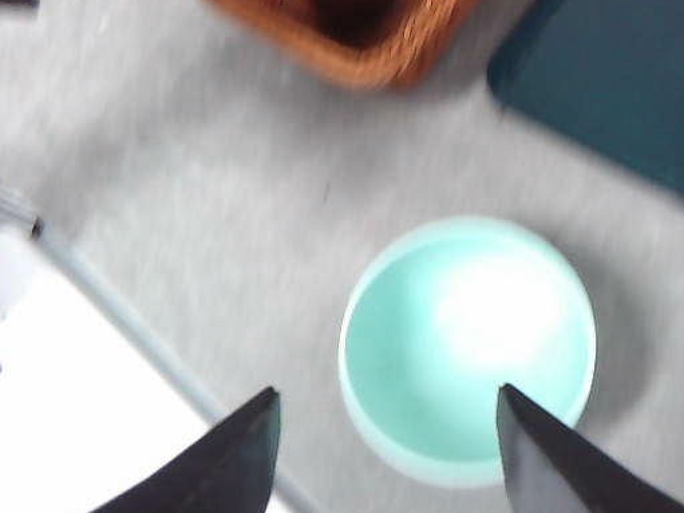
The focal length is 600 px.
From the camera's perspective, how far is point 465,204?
354 millimetres

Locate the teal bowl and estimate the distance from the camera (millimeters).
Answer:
[466, 343], 328 millimeters

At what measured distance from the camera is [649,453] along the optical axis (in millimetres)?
276

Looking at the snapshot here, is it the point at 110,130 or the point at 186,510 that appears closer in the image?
the point at 186,510

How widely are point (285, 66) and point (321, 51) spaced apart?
0.10 metres

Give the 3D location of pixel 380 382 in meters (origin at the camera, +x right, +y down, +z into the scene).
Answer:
(0.020, 0.064, 0.304)

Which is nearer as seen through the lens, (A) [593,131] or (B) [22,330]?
(A) [593,131]

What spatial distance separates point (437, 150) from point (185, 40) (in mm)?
248

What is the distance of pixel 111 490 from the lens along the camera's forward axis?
397 millimetres

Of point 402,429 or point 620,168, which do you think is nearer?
point 402,429

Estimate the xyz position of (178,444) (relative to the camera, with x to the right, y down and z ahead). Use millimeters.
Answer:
(-102, 118, 387)

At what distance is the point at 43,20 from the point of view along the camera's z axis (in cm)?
58.8

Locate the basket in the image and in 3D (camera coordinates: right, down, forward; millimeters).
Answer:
[400, 40], at (33, -119, 333)

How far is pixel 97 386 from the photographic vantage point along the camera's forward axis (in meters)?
0.43

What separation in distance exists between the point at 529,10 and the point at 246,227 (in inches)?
9.05

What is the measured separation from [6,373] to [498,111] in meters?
0.40

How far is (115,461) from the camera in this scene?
0.40 meters

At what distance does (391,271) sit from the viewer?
0.991ft

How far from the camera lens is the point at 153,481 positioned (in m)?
0.09
